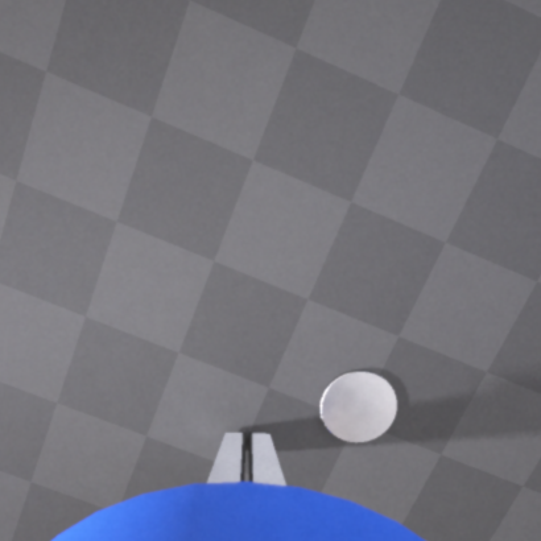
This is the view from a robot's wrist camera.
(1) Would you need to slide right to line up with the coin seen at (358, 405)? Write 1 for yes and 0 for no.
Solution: 1
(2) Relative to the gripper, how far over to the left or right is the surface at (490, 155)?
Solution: 2.6 in right
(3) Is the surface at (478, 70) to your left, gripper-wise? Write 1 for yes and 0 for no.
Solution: 0
